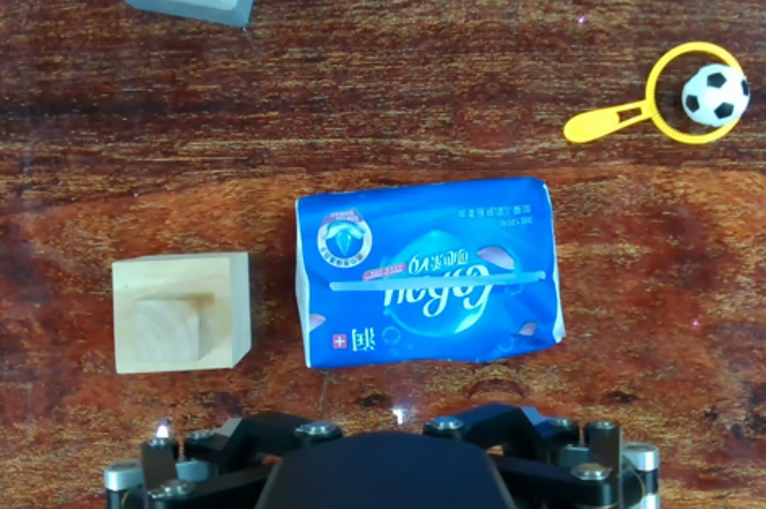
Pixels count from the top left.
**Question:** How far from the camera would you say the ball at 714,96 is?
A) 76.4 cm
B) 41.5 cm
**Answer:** B) 41.5 cm

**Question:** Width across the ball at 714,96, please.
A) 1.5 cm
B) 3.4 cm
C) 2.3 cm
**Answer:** B) 3.4 cm

